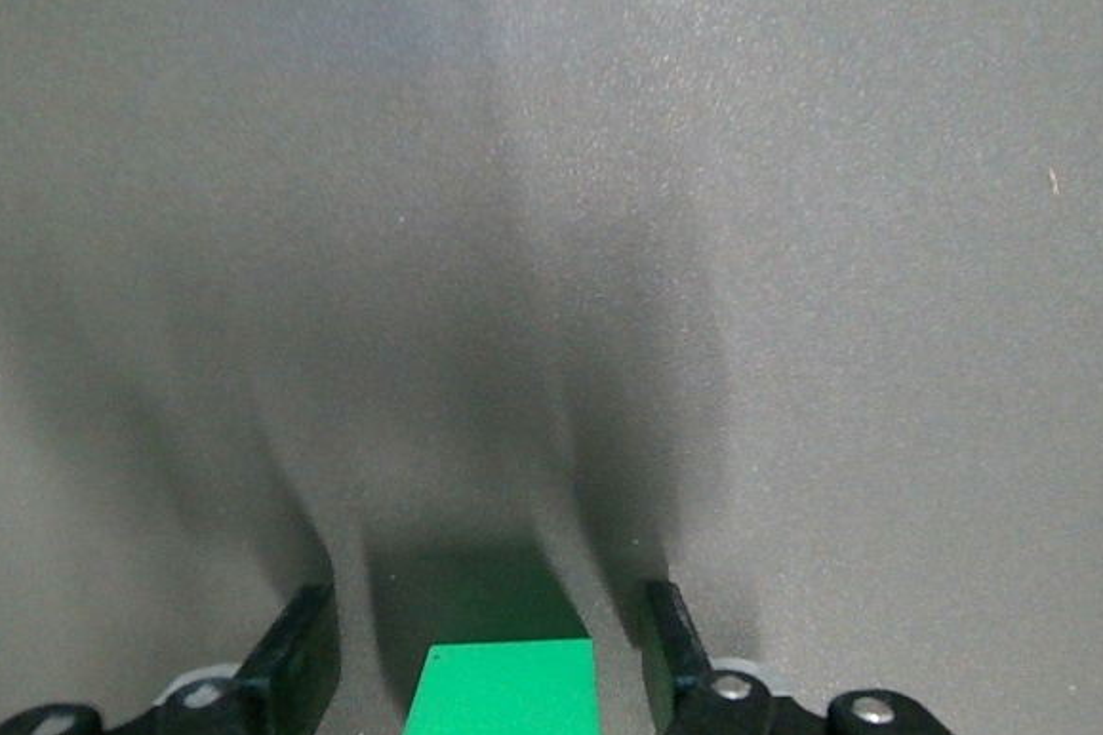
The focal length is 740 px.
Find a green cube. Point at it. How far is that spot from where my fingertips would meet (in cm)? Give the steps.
Where the fingertips would meet: pixel (491, 649), depth ~ 16.4 cm
Green cube: pixel (503, 730), depth ~ 12.7 cm
Ahead = object depth - fingertip depth = 12.7 - 16.4 = -3.7 cm
Right of the fingertips ~ 0.5 cm
Down from the fingertips ~ 0.0 cm
Total distance = sqrt(ahead**2 + right**2 + down**2) = sqrt((-3.7)**2 + 0.5**2 + 0.0**2) = 3.7 cm
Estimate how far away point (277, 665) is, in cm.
12.4
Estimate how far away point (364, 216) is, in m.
0.140
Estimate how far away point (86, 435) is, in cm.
14.8
